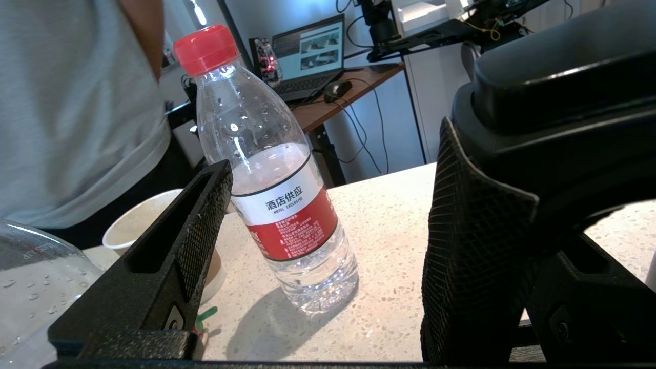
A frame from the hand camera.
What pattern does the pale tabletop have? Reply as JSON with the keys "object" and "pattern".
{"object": "tabletop", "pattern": "speckled"}
Tell me which of the red-capped bottle at pixel column 268, row 173 and the paper cup at pixel column 136, row 225 is more distant from the lens.
The paper cup.
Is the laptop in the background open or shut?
Open
The spot at pixel column 394, row 164 vs the spot at pixel column 324, row 162: is the first one farther from the camera?
Yes.
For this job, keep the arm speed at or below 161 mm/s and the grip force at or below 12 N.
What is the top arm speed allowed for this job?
161 mm/s
Which has the larger depth value, the spot at pixel column 383, row 76 or the spot at pixel column 303, row 206?
The spot at pixel column 383, row 76.
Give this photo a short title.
Gripper at a water bottle
Find the distance between the spot at pixel column 377, row 111 and the camera. Spell it out.
One thousand five hundred sixty-six millimetres.
